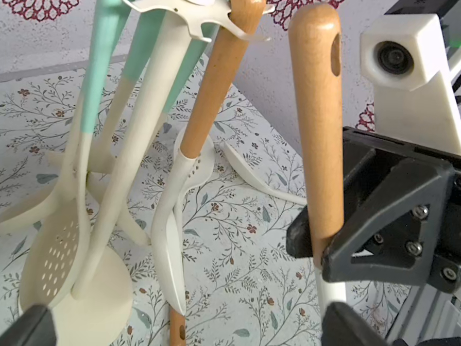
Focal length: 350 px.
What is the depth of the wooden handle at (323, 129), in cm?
15.1
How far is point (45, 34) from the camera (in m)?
0.660
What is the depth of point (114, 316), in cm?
43.7
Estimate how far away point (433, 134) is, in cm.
19.3
